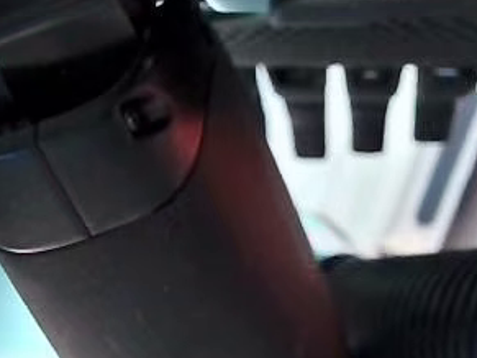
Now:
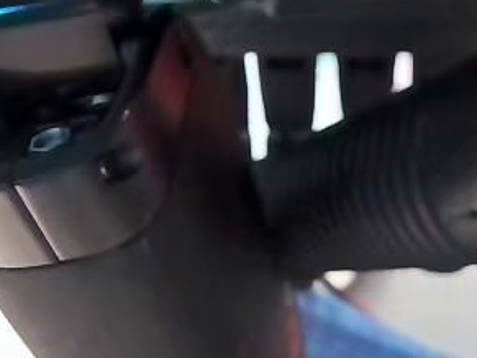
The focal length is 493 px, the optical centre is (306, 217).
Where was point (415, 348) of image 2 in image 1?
out of view
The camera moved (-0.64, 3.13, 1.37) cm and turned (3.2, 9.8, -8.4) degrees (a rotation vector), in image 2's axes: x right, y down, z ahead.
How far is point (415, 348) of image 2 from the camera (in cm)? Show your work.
Match in image 1: out of view, so can't triangulate
Depth by eye: about 20.0 cm
